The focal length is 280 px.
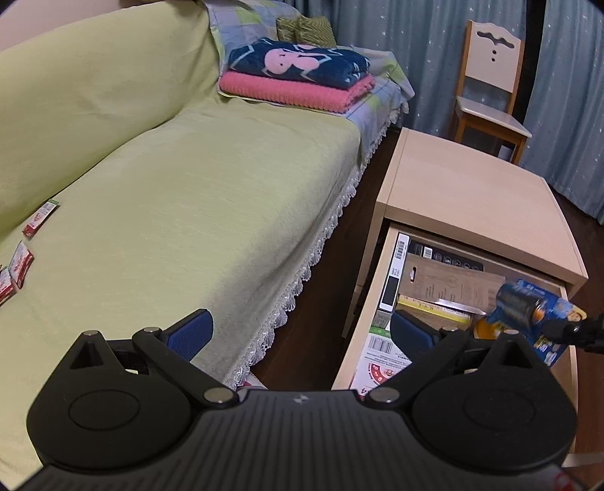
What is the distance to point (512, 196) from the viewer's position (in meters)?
0.460

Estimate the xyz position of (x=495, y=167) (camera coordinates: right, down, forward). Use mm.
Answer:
(423, -181, 540)

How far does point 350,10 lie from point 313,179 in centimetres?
140.8

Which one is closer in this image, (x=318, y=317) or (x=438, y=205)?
(x=438, y=205)

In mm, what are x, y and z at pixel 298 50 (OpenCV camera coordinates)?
(-40, -681, 828)

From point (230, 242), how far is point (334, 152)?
1.312ft

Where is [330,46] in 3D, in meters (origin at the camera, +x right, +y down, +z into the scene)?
(0.102, -0.962, 1.139)

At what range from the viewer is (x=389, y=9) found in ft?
3.793

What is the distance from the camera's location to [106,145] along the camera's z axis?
58.0 centimetres

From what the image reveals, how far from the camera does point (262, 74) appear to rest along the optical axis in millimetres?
852

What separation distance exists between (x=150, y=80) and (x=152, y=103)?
0.243 feet

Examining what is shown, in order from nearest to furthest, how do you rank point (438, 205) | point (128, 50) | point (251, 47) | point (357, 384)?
point (357, 384) < point (438, 205) < point (128, 50) < point (251, 47)

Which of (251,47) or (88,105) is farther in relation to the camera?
(251,47)

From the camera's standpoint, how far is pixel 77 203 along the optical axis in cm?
46.5

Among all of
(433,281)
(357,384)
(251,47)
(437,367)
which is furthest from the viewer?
(251,47)

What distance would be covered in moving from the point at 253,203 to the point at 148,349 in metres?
0.437

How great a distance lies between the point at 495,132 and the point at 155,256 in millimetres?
1555

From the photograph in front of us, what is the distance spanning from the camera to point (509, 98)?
116.5 centimetres

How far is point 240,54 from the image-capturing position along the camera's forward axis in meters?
0.826

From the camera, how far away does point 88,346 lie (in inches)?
2.93

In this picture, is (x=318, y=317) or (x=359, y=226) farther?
(x=359, y=226)

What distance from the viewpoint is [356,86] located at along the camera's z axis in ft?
2.829

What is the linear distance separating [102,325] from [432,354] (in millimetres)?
384
